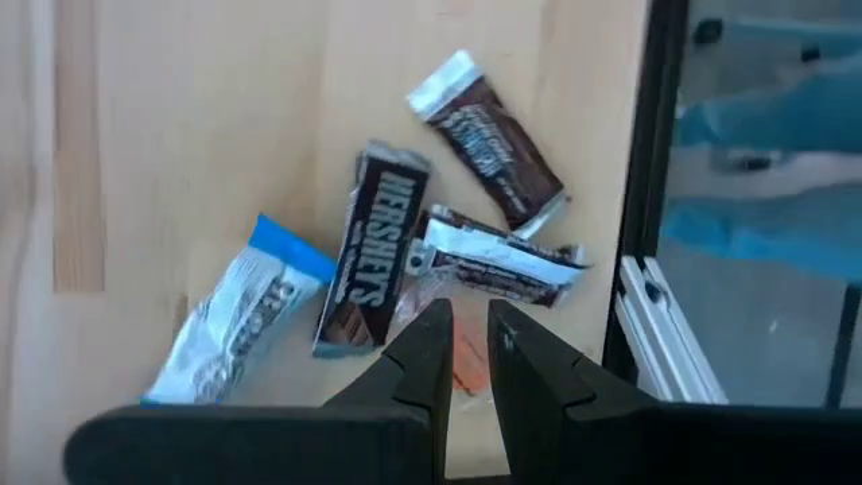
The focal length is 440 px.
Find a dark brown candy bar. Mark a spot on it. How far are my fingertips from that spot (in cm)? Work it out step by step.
Where the fingertips would meet: at (474, 322), depth: about 11.0 cm
Dark brown candy bar: at (455, 101), depth: about 17.3 cm
Forward = object depth - fingertip depth = 17.3 - 11.0 = 6.3 cm
Right of the fingertips: about -0.1 cm
Down from the fingertips: about -7.6 cm
Distance = sqrt(forward^2 + right^2 + down^2) = sqrt(6.3^2 + (-0.1)^2 + (-7.6)^2) = 9.9 cm
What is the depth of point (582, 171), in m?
0.199
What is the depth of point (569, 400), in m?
0.061
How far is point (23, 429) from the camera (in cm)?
15.8
